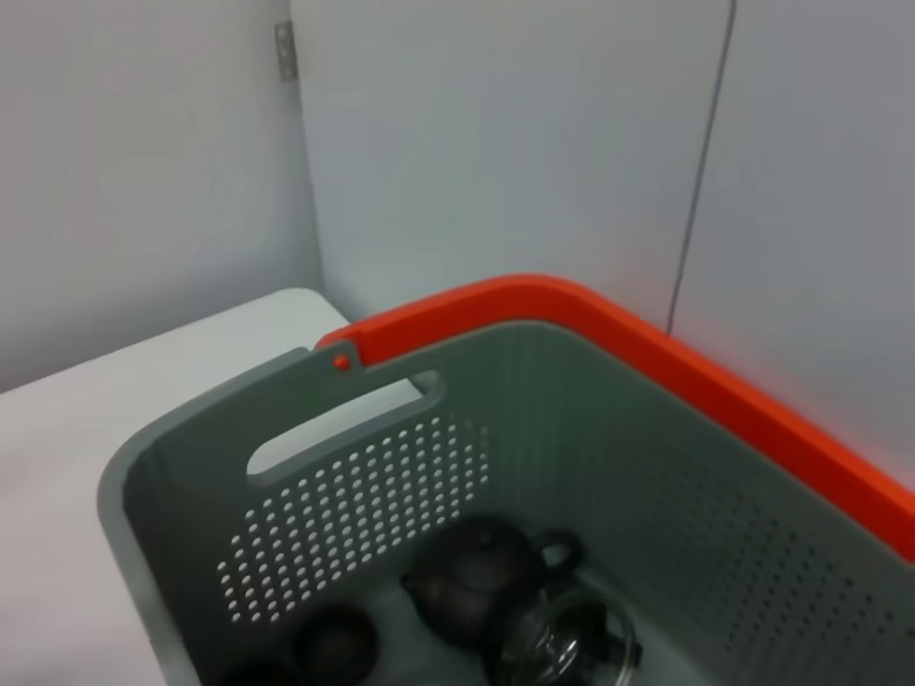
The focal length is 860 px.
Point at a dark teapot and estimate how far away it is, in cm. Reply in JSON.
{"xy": [478, 568], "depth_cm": 48.8}
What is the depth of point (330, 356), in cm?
41.6
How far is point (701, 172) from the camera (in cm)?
38.0
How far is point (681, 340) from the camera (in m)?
0.432
